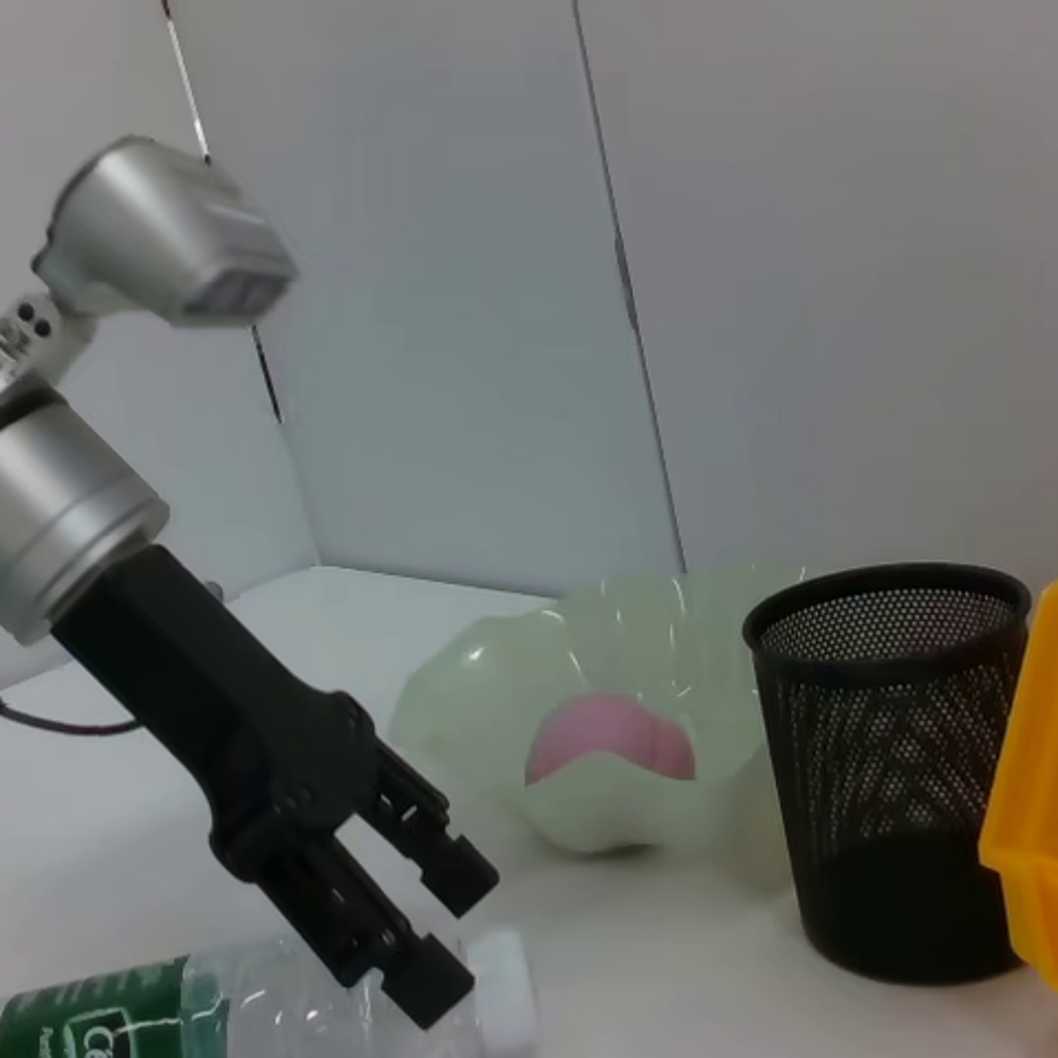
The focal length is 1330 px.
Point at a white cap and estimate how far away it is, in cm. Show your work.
Position in the image: (503, 997)
Endpoints: (475, 1000), (532, 991)
Size in the image = √((532 − 475)² + (1000 − 991)²) = 58 px
Physical size ≈ 1.7 cm
Distance = focal length × physical size / size in the image = 1330 × 1.7 / 58 = 39.0 cm
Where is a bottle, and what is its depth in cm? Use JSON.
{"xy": [258, 1001], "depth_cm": 38.4}
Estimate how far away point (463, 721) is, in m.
0.585
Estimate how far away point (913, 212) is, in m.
0.564
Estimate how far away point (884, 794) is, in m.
0.384
